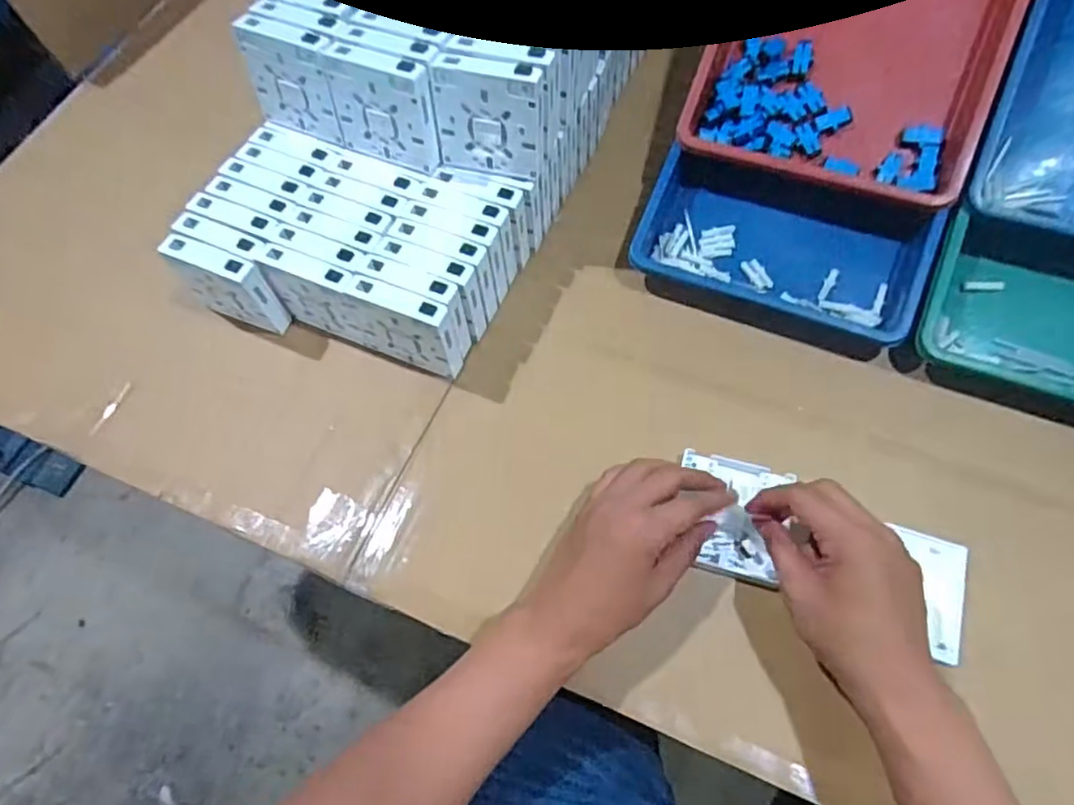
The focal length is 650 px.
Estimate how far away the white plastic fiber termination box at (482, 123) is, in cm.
52.2
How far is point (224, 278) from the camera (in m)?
0.567
